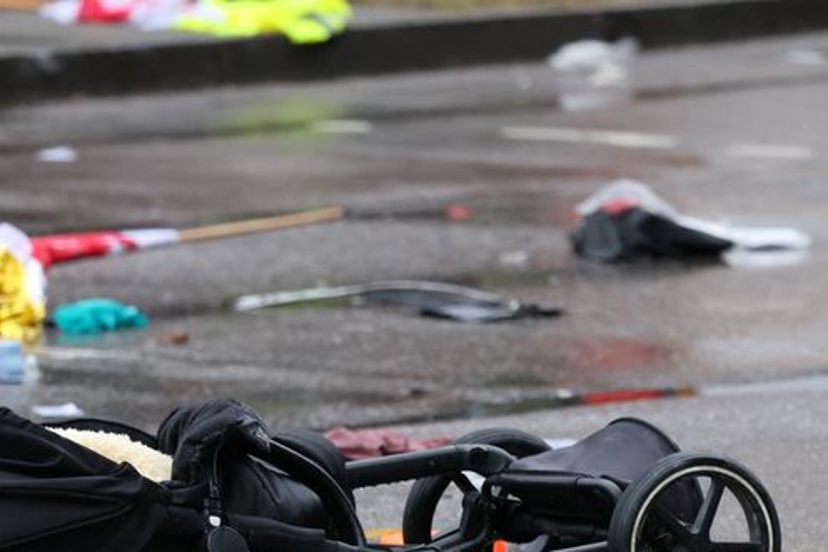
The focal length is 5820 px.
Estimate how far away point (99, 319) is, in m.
19.359
